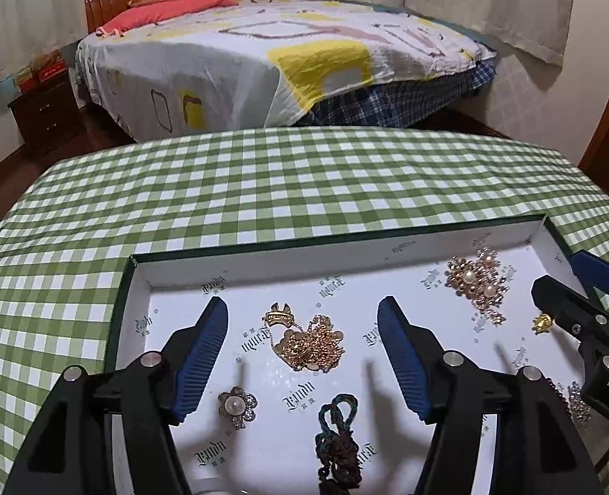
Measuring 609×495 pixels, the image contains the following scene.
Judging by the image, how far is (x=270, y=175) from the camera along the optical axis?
0.293m

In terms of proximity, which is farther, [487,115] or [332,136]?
[487,115]

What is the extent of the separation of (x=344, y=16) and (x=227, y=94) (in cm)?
76.3

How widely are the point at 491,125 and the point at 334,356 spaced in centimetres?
174.8

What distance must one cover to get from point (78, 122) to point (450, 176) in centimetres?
209.5

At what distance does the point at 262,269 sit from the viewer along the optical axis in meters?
0.182

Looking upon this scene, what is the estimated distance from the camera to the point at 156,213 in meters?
0.250

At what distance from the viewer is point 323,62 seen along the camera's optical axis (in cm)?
37.3

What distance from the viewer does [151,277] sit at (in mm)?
172

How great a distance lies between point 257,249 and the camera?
17.0 cm

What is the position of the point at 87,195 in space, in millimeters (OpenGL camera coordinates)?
(-266, 59, -274)

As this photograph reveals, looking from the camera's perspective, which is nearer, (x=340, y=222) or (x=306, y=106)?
(x=340, y=222)

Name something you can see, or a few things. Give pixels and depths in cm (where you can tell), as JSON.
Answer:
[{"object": "dark cord bracelet", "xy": [337, 441]}, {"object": "gold chain", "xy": [309, 345]}, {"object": "white tray", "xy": [131, 284], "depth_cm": 15.4}, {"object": "small pearl flower", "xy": [235, 405], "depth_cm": 13.8}]

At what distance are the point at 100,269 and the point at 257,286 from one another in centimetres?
13.5

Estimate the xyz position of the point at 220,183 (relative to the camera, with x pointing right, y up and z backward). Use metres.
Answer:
(-0.087, 0.065, -0.285)

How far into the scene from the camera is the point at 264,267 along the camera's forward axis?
0.592ft

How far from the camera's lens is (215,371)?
151 mm
